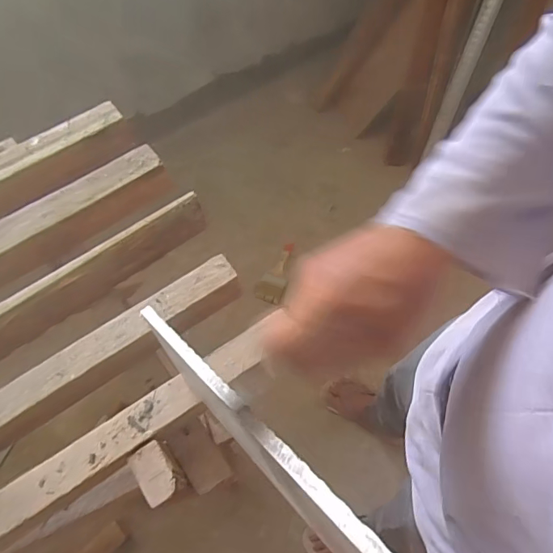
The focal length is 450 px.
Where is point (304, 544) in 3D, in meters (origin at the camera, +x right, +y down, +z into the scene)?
(0.068, 0.649, 1.102)

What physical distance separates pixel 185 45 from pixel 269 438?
1332mm

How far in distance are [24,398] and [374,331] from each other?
346 mm

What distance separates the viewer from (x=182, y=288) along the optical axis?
481 mm

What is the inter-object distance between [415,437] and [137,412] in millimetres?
259

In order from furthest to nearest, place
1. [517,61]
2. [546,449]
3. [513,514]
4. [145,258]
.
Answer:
[145,258] → [517,61] → [513,514] → [546,449]

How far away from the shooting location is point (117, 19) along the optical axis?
3.786ft

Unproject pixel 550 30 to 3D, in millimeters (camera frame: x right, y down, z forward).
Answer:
(183, -165, 304)

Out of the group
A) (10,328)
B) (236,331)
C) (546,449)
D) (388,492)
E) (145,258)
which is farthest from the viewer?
(236,331)

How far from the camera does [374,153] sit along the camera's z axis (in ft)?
5.095

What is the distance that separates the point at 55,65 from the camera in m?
1.188

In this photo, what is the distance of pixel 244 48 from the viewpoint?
4.740 feet

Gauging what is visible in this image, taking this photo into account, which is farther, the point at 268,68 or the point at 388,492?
the point at 268,68

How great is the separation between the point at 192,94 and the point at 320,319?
1.405 metres

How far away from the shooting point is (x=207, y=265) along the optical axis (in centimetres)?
48.7

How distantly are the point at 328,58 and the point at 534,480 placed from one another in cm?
163.6

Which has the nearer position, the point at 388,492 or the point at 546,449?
the point at 546,449

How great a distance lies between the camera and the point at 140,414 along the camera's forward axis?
1.426 ft

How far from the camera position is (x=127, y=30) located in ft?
3.902

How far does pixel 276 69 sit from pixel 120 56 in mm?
548

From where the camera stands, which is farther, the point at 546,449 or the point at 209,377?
the point at 209,377

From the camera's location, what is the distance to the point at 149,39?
124.6cm

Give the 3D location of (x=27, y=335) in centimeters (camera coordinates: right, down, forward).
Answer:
(-26.1, 6.1, 47.6)
